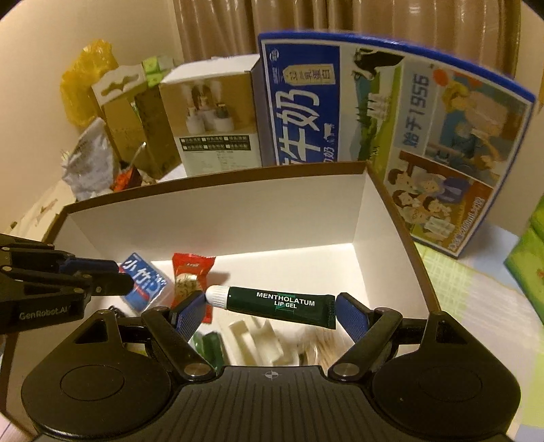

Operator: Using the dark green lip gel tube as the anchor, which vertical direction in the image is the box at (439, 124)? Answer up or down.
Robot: up
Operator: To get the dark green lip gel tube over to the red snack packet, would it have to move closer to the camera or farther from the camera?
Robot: farther
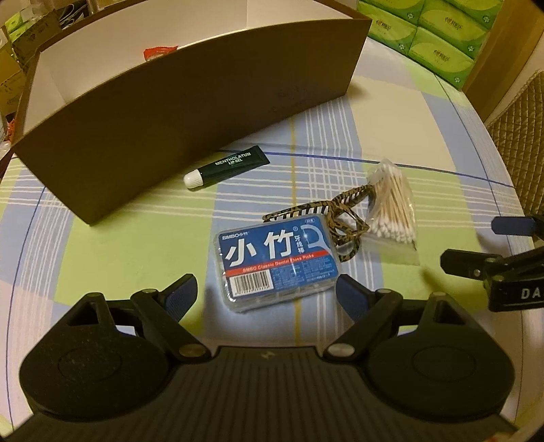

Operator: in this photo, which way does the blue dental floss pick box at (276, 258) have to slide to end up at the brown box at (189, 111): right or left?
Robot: left
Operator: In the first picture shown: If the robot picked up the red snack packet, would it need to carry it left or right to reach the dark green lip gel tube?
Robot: right
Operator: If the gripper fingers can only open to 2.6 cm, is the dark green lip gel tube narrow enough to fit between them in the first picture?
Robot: yes
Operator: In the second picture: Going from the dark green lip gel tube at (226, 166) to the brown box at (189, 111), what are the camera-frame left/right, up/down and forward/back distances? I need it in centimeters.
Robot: 2.3 cm to the left, 3.6 cm up and 4.6 cm back
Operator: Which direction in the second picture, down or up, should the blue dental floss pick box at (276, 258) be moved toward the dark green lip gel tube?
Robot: up
